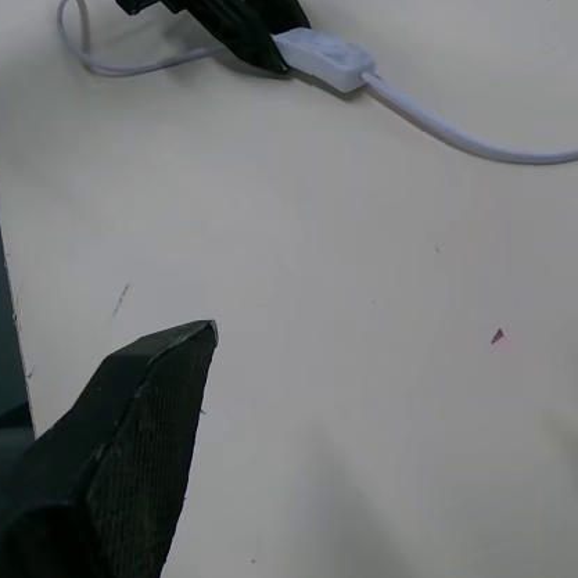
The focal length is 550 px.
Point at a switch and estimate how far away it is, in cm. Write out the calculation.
Pixel: (325, 54)
Endpoints: (313, 77), (333, 36)
Size in pixels = √((333 - 313)² + (77 - 36)²) = 46 px
True size ≈ 2.6 cm
Depth = focal length · true size / size in pixels = 550 · 2.6 / 46 = 31.1 cm
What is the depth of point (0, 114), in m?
0.31
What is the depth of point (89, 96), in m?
0.31
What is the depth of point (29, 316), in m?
0.23
